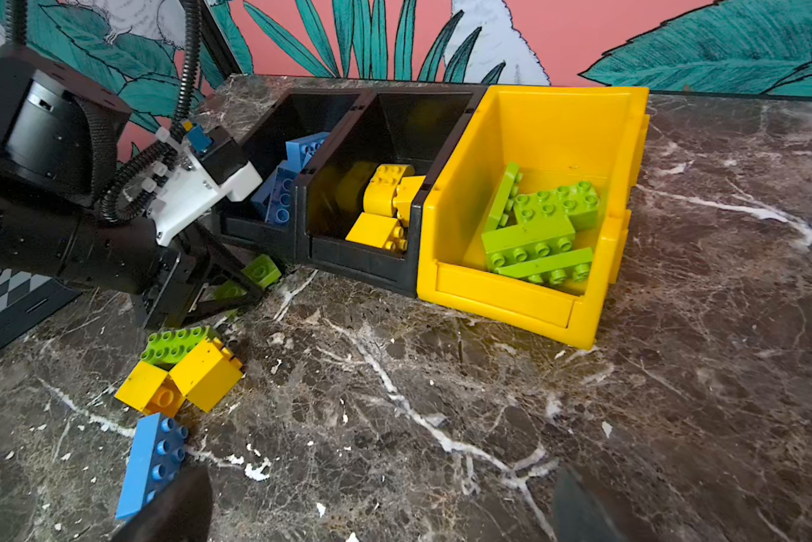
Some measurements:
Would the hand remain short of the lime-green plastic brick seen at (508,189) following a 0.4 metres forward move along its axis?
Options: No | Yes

No

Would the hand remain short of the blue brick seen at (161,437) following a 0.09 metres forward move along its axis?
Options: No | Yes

Yes

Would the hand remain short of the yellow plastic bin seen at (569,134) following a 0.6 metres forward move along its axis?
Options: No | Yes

No

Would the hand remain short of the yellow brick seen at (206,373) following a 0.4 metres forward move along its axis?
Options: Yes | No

No

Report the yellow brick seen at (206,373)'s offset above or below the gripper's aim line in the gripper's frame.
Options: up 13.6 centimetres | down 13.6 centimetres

down 13.6 centimetres

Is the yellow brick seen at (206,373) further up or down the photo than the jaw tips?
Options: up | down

up

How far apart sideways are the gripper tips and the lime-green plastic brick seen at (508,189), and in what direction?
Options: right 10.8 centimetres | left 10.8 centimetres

right 10.8 centimetres

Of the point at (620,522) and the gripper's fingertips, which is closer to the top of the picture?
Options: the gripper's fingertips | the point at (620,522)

the gripper's fingertips

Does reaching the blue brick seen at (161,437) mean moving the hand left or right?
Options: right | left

left

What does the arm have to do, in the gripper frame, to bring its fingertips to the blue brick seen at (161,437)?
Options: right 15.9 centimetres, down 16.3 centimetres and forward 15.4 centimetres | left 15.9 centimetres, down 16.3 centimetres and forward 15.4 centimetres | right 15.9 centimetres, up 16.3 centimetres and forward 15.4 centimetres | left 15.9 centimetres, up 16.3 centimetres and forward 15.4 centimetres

left 15.9 centimetres, down 16.3 centimetres and forward 15.4 centimetres

